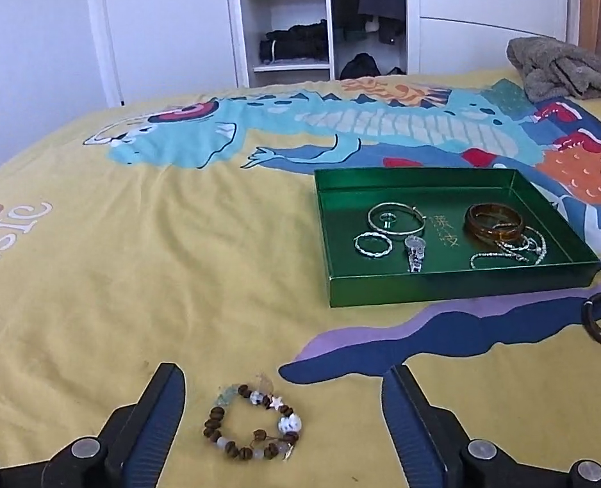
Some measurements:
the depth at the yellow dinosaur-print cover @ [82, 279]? 15.6 inches.
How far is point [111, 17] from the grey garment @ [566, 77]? 96.8 inches.
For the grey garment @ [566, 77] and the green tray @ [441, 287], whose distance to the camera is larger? The grey garment.
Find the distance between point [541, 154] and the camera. 24.3 inches.
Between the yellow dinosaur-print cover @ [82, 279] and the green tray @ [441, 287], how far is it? 14.8 inches.
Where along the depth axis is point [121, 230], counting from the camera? 18.8 inches.
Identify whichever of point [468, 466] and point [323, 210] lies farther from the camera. Point [323, 210].
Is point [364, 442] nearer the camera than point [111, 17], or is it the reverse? Point [364, 442].
